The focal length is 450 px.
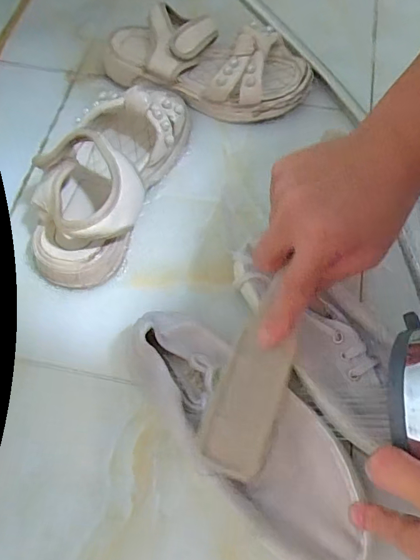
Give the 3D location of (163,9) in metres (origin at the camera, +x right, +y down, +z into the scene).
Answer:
(-0.046, -0.266, 0.439)

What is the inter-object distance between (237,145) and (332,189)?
0.193m

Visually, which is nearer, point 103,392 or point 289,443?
point 289,443

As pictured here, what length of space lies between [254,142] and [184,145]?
0.067m

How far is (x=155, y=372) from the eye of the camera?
0.990 ft

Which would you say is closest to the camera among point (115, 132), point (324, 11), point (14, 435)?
point (14, 435)

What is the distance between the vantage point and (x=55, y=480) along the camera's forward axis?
299 millimetres

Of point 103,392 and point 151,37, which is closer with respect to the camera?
point 103,392

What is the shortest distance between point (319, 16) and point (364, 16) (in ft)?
0.172

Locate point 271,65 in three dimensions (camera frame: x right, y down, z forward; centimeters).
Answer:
(6.1, -21.2, 44.1)

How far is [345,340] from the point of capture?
31.0 centimetres

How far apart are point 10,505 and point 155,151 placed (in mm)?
286

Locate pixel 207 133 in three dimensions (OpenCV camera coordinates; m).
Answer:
(-0.002, -0.140, 0.426)

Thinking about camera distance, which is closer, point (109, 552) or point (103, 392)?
point (109, 552)

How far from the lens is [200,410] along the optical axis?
0.955 ft

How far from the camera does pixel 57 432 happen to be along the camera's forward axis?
12.26 inches

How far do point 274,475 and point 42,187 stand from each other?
10.46 inches

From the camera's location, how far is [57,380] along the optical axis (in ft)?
1.064

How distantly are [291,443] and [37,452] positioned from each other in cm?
17.3

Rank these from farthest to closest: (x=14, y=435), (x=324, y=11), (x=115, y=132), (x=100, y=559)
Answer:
(x=324, y=11) → (x=115, y=132) → (x=14, y=435) → (x=100, y=559)

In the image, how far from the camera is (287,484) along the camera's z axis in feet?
0.917

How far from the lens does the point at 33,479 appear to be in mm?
299

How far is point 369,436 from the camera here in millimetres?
286
